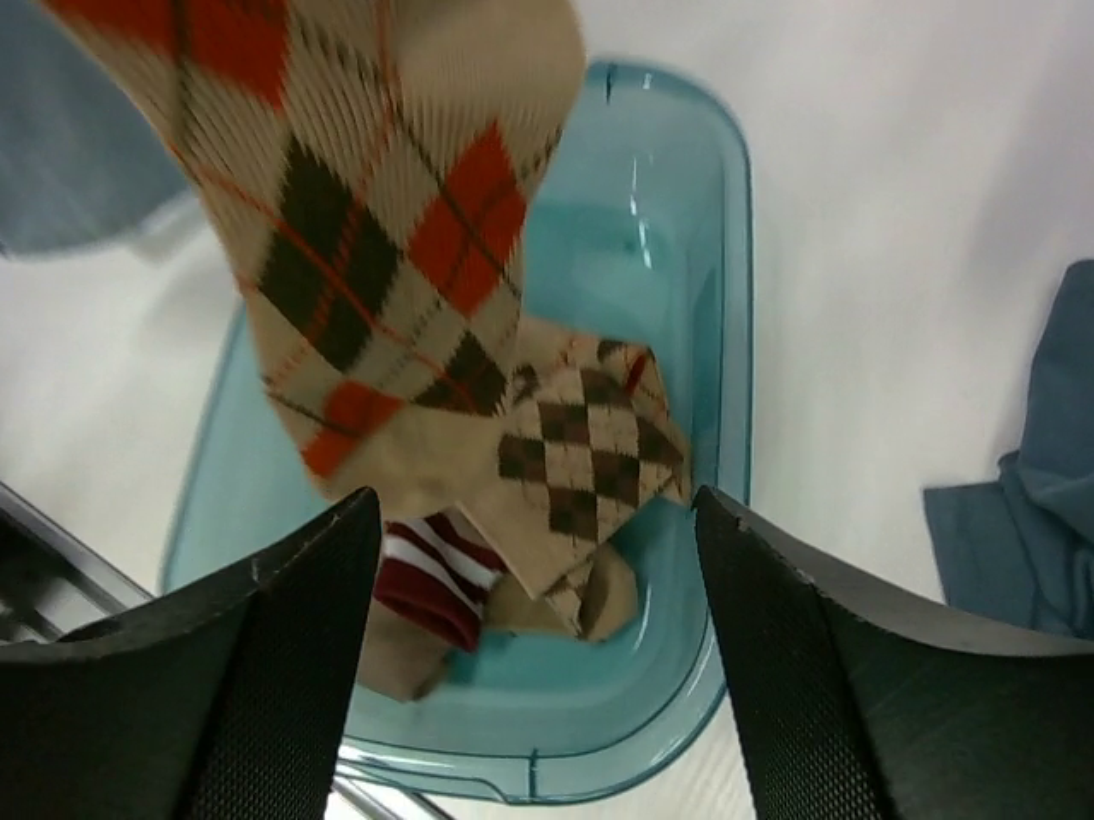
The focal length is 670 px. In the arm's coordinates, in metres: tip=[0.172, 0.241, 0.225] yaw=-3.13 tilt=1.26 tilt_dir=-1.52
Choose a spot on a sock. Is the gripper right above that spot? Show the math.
Sock: pixel (438, 573)
Where the gripper would land: (591, 602)
Offset right in the image: about -0.070 m
Offset up in the image: about 0.013 m
Image right, in the arm's axes = (cos(yaw), sin(yaw)) = (cos(-3.13), sin(-3.13)) = (-1.000, -0.012)
Image up, in the arm's axes = (-sin(yaw), cos(yaw)) = (0.012, -1.000)
Move = offset right * image right + offset up * image up = -0.070 * (-1.000, -0.012) + 0.013 * (0.012, -1.000) = (0.070, -0.012) m
New position = tip + move = (0.172, 0.241) + (0.070, -0.012) = (0.242, 0.229) m
Distance to move = sqrt(0.070^2 + (-0.012)^2) = 0.071 m
Lined up (within 0.02 m)? 0.071 >= 0.02, so no
